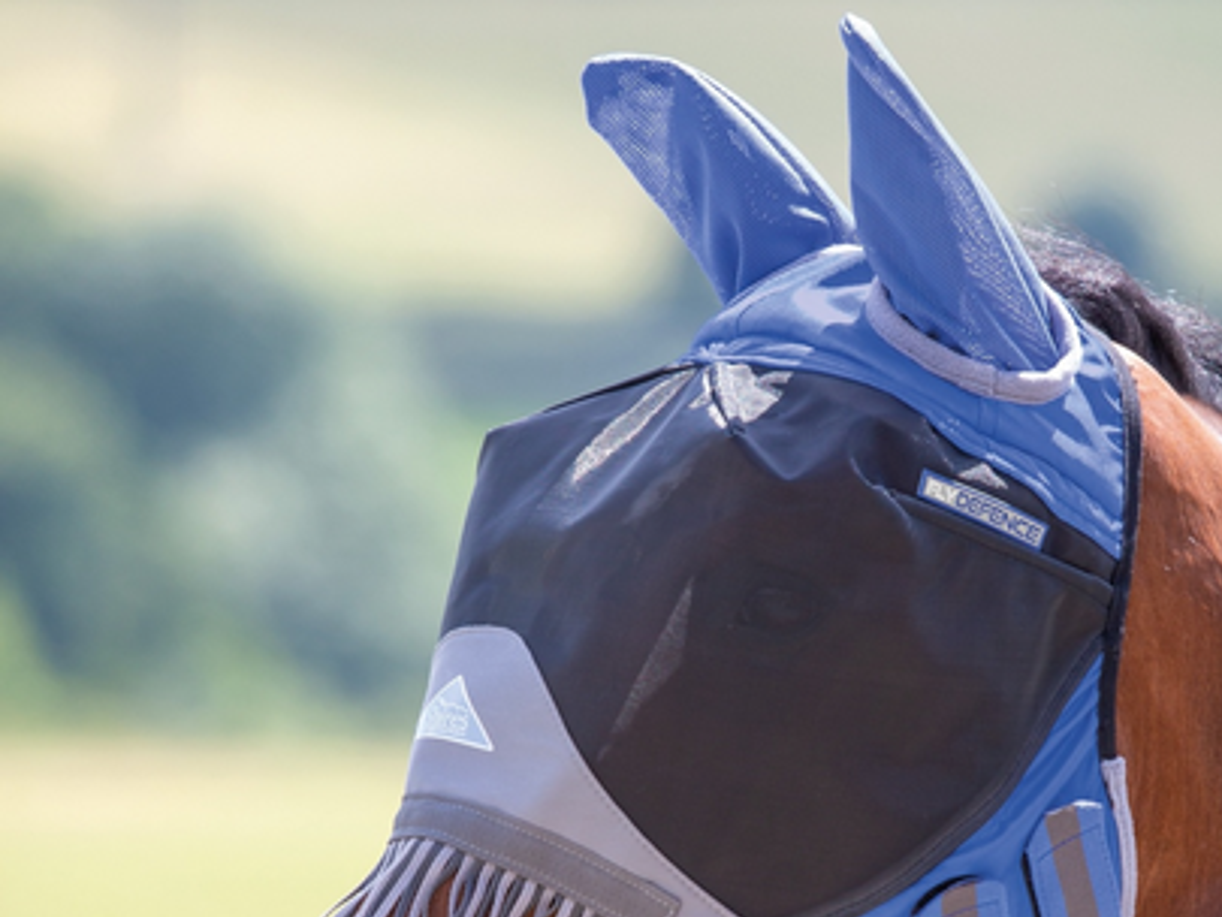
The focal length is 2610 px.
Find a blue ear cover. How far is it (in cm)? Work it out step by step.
Pixel: (936, 221)
Endpoints: (843, 22), (1015, 369)
Apparent size = √((1015 - 843)² + (369 - 22)²) = 387 px
Real size ≈ 19.8 cm
Depth = focal length · real size / apparent size = 2610 · 19.8 / 387 = 133.5 cm
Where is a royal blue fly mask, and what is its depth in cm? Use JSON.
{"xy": [764, 656], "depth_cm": 132.5}
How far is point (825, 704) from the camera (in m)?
1.33
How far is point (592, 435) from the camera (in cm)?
138.6
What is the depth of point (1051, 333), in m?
1.42
